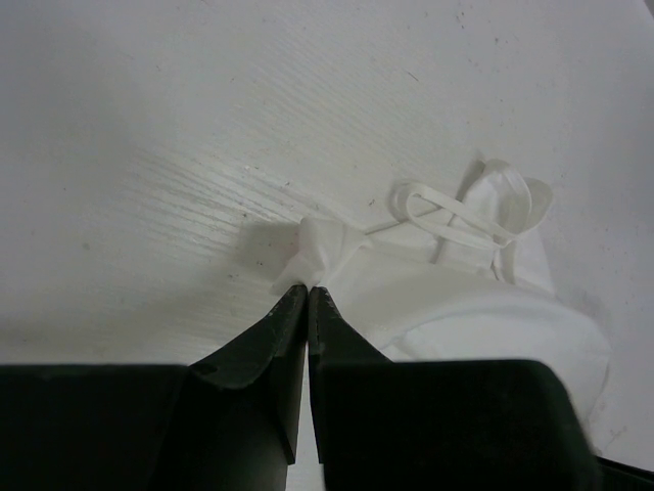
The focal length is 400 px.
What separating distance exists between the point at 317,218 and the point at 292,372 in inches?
4.56

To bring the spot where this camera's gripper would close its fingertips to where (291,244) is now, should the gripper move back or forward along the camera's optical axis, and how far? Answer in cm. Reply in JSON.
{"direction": "forward", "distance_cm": 5.5}

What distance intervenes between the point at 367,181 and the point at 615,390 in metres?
0.395

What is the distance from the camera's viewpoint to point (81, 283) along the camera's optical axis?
154 millimetres

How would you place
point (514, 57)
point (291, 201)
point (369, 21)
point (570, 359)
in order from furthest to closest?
point (570, 359) > point (514, 57) > point (369, 21) > point (291, 201)

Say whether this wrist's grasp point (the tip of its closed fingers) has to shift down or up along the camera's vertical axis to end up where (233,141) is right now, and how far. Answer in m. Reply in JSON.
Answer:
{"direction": "up", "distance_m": 0.068}

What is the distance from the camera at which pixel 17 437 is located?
0.031m

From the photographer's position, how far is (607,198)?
400 millimetres

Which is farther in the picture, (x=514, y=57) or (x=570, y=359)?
(x=570, y=359)

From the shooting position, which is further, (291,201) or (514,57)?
(514,57)

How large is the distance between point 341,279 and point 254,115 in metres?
0.096

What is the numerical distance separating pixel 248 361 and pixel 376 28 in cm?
22.0

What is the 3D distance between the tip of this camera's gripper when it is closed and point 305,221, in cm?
6.6

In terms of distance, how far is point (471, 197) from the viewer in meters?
0.275

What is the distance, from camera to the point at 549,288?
1.068ft

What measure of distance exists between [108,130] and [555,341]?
35.8 centimetres

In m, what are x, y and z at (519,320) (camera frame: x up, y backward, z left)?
(-0.053, -0.304, -0.153)

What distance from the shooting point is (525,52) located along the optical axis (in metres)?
0.315

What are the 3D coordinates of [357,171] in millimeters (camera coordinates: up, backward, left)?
(45, -226, -21)

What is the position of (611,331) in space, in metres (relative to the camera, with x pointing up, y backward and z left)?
(-0.084, -0.412, -0.305)

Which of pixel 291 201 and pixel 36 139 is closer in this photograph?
pixel 36 139

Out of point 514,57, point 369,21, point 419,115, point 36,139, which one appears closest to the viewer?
point 36,139

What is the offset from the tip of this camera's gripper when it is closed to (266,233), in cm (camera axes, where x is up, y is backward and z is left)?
(2.5, -4.6, 2.1)

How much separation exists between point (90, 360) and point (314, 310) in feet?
0.331

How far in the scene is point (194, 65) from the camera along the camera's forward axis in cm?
17.5

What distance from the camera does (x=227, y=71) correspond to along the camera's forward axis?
0.183 metres

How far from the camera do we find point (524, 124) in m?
0.316
